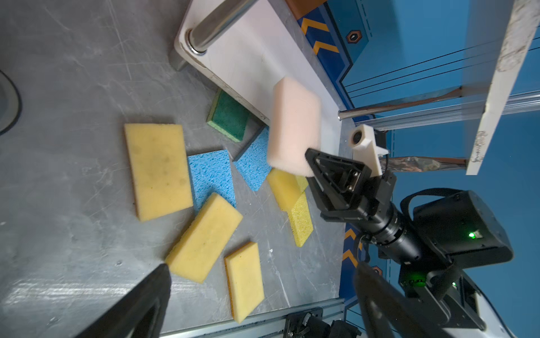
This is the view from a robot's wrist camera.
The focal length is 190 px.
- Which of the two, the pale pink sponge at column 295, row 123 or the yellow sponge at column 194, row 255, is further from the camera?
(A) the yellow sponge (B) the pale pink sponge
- (A)
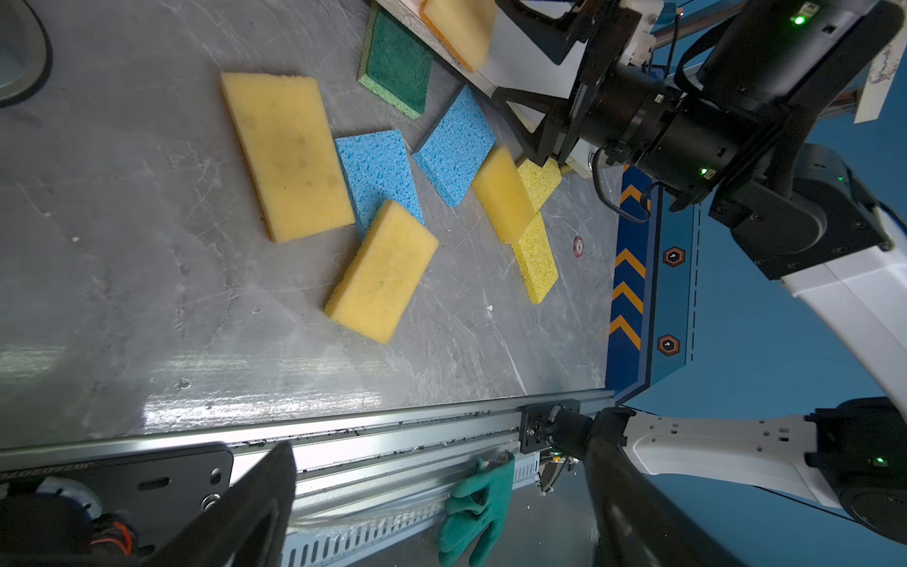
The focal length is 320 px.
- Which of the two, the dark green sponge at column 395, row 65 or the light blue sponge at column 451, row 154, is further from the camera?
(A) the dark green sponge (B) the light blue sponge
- (B)
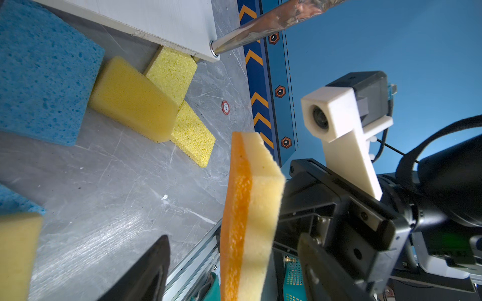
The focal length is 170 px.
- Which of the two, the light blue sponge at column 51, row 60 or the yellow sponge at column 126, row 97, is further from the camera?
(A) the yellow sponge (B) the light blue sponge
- (A)
